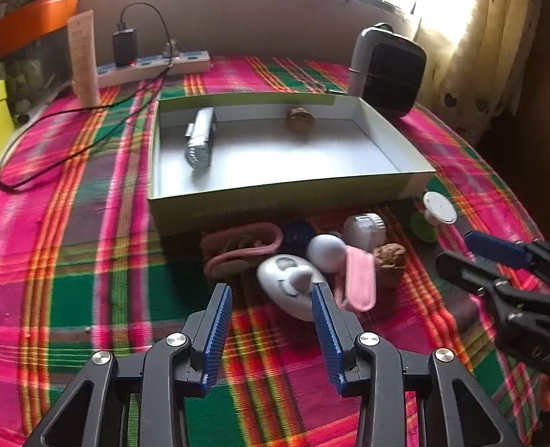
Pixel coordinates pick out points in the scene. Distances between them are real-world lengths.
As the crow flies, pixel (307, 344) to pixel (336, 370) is 6.4 centimeters.
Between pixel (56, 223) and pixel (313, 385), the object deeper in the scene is pixel (56, 223).
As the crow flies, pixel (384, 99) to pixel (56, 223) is 41.7 centimeters.
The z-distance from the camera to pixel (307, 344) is 13.1 centimeters.
